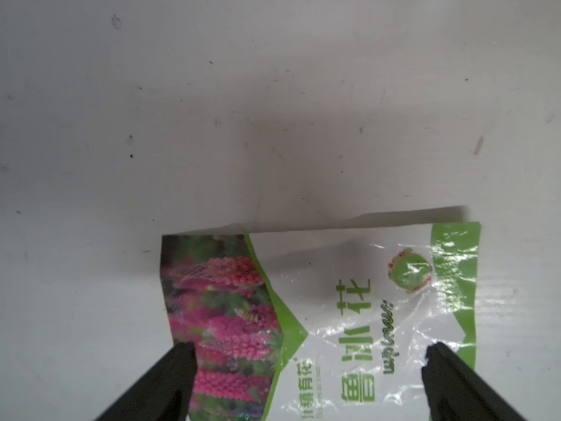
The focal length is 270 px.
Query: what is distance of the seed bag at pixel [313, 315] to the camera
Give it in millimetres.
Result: ~131mm
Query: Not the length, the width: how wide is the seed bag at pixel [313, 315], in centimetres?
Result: ~9.3cm
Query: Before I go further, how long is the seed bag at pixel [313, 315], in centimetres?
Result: ~14.8cm
